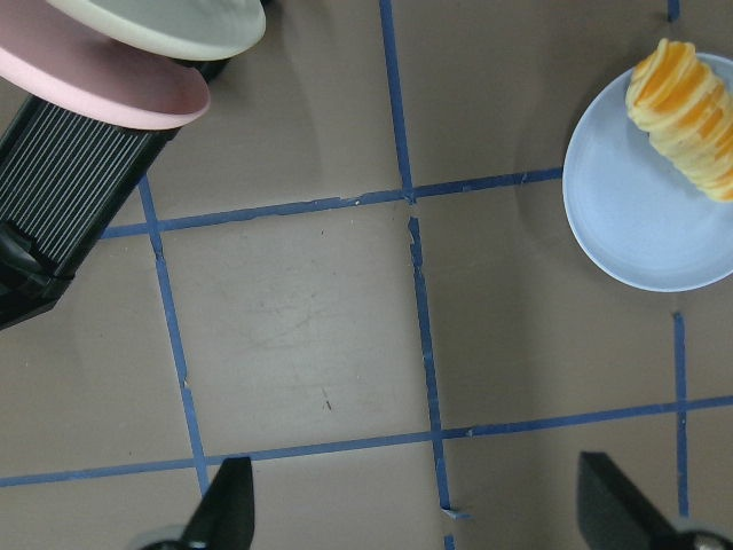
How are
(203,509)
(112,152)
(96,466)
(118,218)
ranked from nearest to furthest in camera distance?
(203,509)
(112,152)
(118,218)
(96,466)

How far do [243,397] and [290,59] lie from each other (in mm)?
320

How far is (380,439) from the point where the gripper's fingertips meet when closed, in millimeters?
386

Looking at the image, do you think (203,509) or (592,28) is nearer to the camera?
(203,509)

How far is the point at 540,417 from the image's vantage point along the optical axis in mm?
526

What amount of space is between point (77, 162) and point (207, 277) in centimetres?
14.8

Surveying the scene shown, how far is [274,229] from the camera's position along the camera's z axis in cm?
49.4

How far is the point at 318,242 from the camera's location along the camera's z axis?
496 millimetres

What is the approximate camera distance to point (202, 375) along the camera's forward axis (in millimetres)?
522

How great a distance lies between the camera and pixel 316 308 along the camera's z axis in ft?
1.667

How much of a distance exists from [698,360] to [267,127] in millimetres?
464

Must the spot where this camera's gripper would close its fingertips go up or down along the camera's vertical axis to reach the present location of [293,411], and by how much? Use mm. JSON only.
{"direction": "down", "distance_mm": 77}

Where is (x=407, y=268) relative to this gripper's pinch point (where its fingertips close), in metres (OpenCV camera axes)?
(0.023, -0.065, 0.339)

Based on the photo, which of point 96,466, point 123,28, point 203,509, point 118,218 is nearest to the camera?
point 203,509

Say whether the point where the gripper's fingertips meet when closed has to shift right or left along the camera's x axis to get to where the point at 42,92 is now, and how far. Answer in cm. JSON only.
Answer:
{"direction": "left", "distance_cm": 19.4}

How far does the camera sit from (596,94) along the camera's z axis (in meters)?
0.469

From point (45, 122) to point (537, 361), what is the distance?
494mm

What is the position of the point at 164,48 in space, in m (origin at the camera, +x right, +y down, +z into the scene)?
(-0.126, -0.140, 0.325)

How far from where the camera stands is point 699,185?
46.0cm

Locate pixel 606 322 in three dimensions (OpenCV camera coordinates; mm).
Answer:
(226, 43, 507)

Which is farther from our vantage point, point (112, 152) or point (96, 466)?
point (96, 466)

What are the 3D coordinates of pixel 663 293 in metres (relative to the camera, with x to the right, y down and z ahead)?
(0.278, 0.016, 0.502)

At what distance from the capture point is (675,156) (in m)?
0.446

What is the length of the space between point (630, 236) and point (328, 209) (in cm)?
27.8

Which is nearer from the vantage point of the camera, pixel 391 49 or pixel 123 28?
pixel 123 28

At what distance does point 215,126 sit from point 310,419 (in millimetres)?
293

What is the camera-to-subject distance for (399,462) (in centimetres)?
53.7
